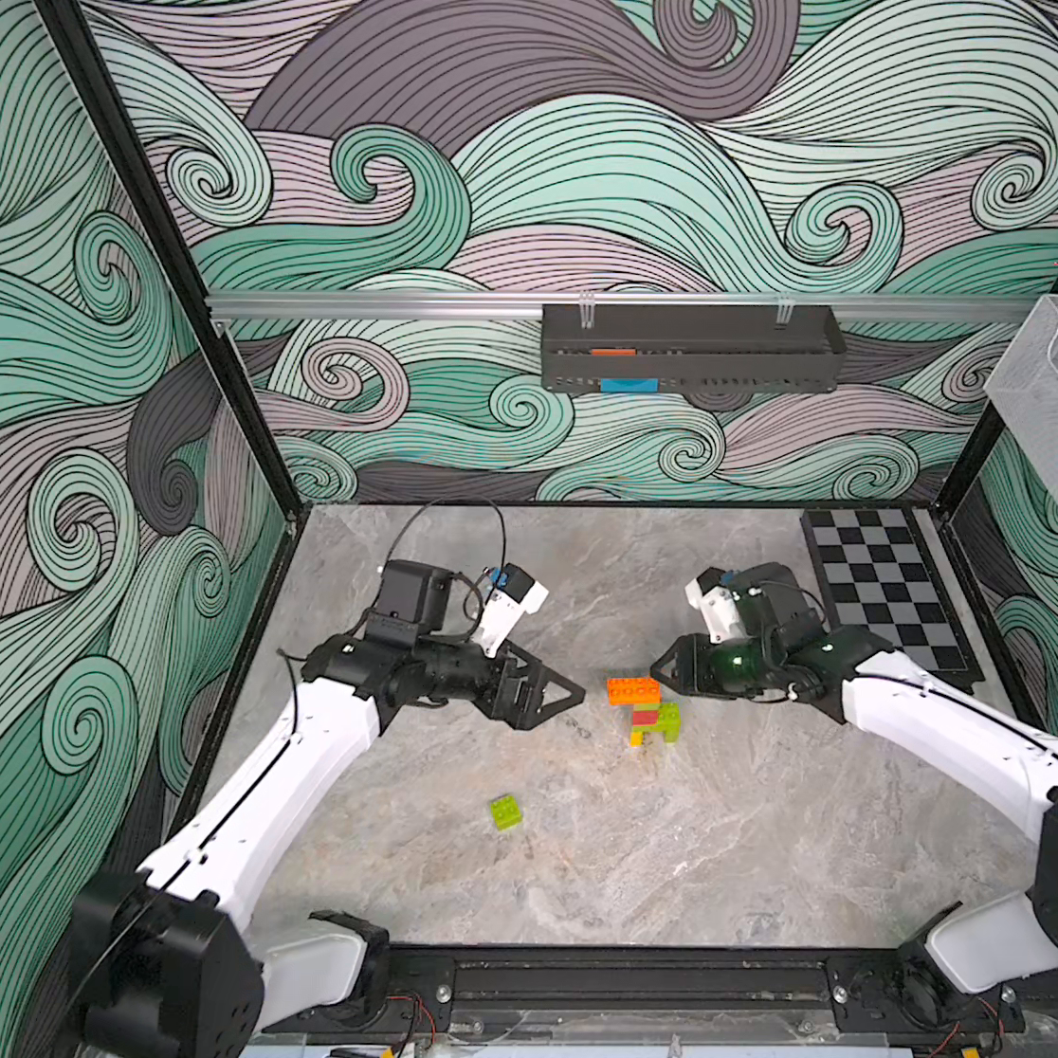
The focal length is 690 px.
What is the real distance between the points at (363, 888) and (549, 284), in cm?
82.1
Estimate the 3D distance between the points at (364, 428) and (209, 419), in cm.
22.9
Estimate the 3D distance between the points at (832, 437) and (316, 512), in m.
0.914
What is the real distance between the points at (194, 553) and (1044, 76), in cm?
121.3
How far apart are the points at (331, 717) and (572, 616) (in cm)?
59.4
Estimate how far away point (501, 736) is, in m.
0.956
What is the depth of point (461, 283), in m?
0.959
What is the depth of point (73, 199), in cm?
75.4
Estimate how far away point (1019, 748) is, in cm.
48.4
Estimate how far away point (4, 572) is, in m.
0.660
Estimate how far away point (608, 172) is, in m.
0.856
